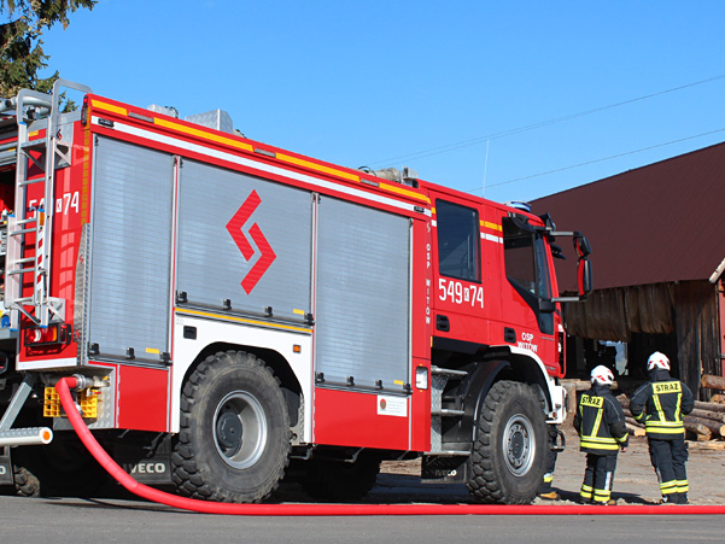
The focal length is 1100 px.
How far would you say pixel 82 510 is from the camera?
28.2 ft

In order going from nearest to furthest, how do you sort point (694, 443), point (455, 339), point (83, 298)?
point (83, 298) → point (455, 339) → point (694, 443)

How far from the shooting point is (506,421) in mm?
12044

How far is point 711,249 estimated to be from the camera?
26239mm

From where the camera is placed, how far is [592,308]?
1208 inches

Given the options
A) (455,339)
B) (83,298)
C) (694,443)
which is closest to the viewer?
(83,298)

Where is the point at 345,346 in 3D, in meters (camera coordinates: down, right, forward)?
(0.72, -0.16, 10.68)

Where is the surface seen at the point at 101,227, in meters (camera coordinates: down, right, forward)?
(-0.35, -2.05, 8.64)

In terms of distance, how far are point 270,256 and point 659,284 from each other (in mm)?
19509

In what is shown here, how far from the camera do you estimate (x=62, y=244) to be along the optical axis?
865 cm

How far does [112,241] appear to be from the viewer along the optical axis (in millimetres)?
8694

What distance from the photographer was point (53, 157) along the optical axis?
28.7 feet

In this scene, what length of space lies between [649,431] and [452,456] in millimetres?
3097

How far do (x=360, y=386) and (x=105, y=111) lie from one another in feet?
12.3

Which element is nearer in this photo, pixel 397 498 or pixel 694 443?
pixel 397 498

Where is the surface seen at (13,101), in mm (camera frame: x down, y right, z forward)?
(-1498, -3071, 9650)

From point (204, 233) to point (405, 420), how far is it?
3.19 metres

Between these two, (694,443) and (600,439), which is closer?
(600,439)

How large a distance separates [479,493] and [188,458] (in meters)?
4.02

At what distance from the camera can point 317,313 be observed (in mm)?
10392

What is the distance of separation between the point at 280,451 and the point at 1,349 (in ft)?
8.33

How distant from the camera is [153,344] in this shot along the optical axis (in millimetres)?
8812

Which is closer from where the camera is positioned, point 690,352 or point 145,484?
point 145,484
